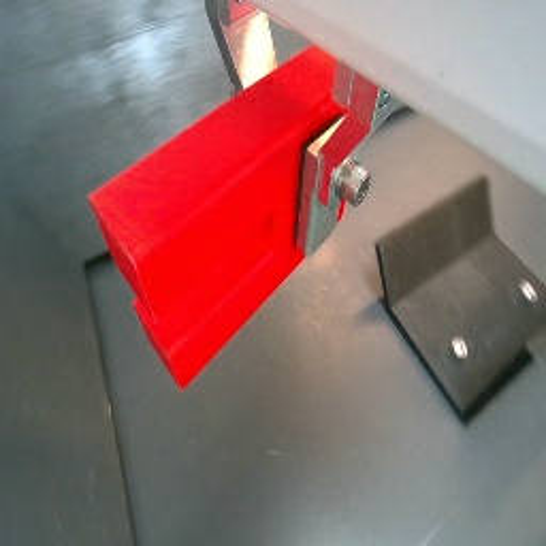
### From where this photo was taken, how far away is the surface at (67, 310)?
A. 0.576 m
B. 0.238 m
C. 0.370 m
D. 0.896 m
B.

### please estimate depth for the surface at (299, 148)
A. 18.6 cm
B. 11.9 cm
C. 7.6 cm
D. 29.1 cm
B.

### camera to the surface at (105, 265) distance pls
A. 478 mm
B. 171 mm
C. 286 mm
C.

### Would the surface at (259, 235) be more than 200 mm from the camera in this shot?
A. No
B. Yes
A.

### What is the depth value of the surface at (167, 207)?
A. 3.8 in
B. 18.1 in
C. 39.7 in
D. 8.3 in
A.

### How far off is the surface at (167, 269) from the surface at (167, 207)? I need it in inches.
0.5 in

